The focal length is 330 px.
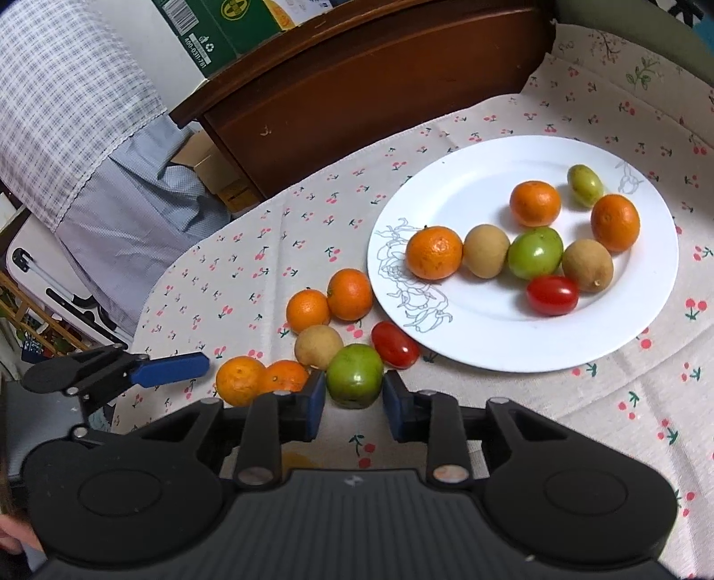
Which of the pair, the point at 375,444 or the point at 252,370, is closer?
the point at 375,444

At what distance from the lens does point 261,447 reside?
0.066 meters

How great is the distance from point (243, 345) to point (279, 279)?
62 millimetres

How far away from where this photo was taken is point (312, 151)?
0.384 meters

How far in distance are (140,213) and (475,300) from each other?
0.582 meters

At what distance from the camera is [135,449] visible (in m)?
0.057

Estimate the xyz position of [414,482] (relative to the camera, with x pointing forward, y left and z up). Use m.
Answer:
(0.054, -0.011, -0.034)

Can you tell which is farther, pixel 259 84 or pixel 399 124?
pixel 399 124

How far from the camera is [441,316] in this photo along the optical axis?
6.59 inches

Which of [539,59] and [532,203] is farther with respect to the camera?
[539,59]

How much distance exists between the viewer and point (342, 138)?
37.0 cm

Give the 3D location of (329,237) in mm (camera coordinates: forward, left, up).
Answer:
(275, 19, 53)

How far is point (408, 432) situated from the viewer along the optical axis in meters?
0.097

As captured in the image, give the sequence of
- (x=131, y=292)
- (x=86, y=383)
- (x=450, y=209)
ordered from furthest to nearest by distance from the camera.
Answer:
(x=131, y=292)
(x=450, y=209)
(x=86, y=383)

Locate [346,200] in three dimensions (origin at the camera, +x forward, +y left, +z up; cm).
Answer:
(29.8, 0.6, 9.3)

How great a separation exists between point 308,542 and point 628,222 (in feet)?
0.616

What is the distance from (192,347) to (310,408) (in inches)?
8.46

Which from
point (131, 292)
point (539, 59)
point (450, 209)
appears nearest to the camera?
point (450, 209)

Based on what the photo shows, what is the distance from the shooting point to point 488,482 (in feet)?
0.170

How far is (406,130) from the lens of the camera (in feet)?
1.083

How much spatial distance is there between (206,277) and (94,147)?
1.292ft

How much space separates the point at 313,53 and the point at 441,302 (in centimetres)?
30.3

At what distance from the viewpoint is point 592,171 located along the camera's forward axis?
15.8 cm
